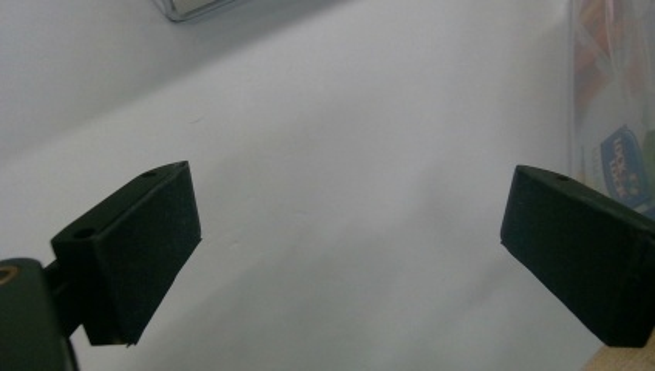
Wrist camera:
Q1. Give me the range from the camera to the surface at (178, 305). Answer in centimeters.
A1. 12.5 cm, roughly.

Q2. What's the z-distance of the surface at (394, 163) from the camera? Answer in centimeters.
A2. Maybe 15.4 cm.

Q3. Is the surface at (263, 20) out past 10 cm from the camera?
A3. Yes.

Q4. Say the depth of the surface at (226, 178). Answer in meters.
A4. That's 0.151 m.

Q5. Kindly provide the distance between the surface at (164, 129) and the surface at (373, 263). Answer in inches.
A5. That's roughly 4.7 in.

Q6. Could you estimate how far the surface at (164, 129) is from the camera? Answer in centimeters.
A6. It's roughly 16.5 cm from the lens.

